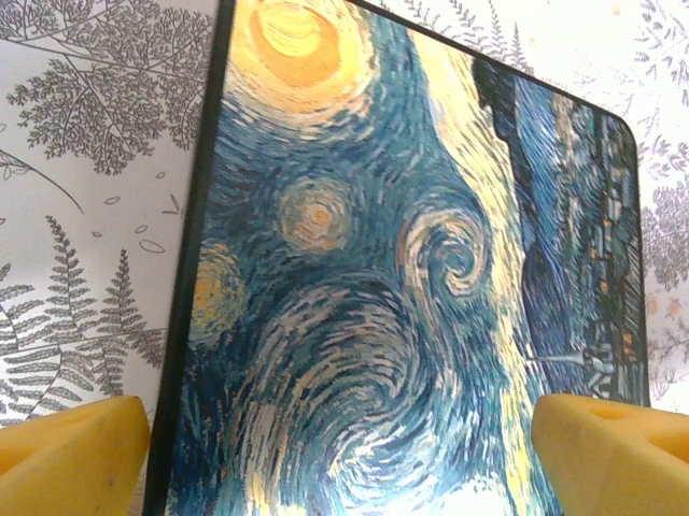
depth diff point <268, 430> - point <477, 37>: -17.2 cm
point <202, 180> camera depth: 10.1 cm
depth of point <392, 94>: 12.7 cm
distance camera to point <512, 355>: 13.4 cm
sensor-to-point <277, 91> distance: 11.1 cm
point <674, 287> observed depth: 33.1 cm
